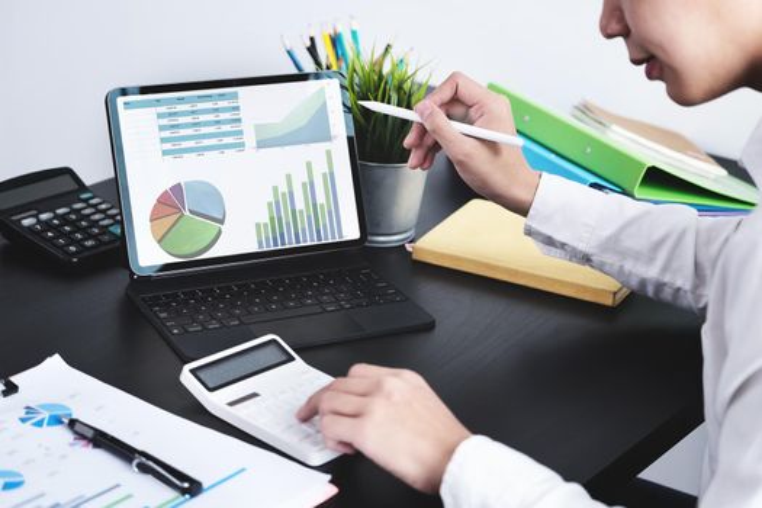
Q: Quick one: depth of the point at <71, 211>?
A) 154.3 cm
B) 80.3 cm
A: A
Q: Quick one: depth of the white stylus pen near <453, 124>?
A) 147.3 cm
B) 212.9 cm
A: A
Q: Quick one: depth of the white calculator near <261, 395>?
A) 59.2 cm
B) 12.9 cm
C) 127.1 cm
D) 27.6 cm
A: C
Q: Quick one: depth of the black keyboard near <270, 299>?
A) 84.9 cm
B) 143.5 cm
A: B
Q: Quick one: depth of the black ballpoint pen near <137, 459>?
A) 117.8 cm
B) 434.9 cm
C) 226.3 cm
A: A
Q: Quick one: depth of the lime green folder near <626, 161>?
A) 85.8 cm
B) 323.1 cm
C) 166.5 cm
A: C
